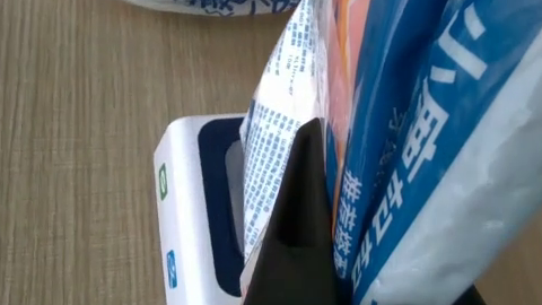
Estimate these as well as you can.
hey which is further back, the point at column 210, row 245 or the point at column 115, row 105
It would be the point at column 115, row 105.
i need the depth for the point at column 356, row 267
That's 0.076 meters.
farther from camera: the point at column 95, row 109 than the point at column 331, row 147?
Yep
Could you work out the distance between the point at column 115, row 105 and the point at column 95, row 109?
The distance is about 0.011 meters.
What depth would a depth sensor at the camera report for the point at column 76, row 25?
About 0.247 meters from the camera.
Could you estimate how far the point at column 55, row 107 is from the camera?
Looks like 0.222 meters.
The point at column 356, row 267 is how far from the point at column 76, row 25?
0.246 meters or so.
